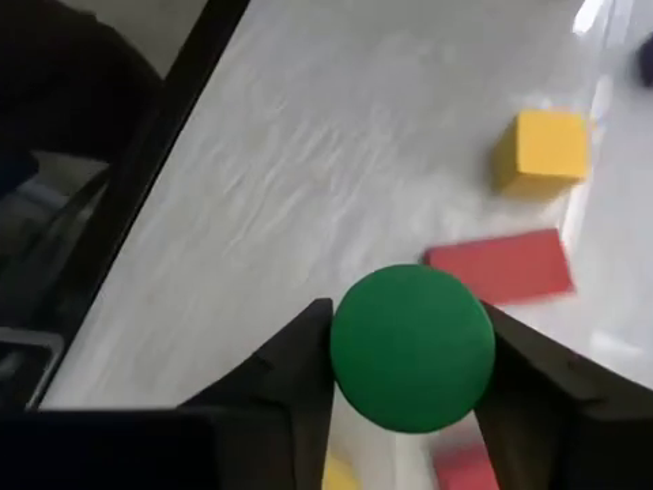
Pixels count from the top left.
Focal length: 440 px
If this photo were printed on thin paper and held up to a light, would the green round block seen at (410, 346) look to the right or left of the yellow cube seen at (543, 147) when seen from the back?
right
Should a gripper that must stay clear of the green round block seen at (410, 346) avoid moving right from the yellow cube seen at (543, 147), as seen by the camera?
no
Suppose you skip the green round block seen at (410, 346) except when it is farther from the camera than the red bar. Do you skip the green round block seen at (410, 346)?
yes
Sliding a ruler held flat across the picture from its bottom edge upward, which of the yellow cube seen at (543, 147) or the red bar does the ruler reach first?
the red bar
